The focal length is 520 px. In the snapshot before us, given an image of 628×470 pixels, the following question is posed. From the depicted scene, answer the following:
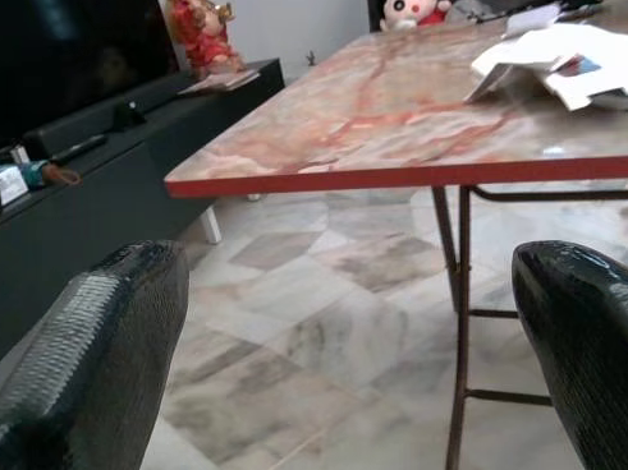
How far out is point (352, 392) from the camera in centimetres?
121.1

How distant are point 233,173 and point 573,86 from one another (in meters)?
0.320

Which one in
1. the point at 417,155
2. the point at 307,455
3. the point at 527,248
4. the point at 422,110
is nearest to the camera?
the point at 527,248

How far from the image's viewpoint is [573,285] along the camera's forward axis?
3.13 inches

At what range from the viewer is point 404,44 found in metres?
0.967

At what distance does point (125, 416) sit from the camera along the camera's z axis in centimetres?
7.1

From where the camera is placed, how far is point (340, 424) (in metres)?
1.135

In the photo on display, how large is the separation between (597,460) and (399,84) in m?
0.665

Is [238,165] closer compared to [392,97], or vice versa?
[238,165]

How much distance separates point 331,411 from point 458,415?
332mm

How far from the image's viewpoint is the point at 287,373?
1.304 metres

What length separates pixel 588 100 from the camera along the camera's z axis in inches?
16.54

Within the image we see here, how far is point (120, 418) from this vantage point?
2.72 inches

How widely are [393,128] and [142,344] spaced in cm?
48.1

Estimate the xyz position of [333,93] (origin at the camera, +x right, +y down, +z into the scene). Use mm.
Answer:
(26, -200, 729)

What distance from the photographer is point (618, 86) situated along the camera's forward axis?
1.376ft

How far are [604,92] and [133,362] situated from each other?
45.8 cm

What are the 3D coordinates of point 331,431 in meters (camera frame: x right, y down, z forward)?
(0.037, 0.419, 1.126)

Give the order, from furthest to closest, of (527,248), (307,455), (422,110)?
(307,455)
(422,110)
(527,248)

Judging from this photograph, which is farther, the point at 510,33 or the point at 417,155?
the point at 510,33

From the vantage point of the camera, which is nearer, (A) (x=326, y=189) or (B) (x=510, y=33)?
(A) (x=326, y=189)

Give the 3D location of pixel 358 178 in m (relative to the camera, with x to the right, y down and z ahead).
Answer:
(0.038, -0.050, 0.453)

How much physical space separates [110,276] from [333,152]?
17.29 inches
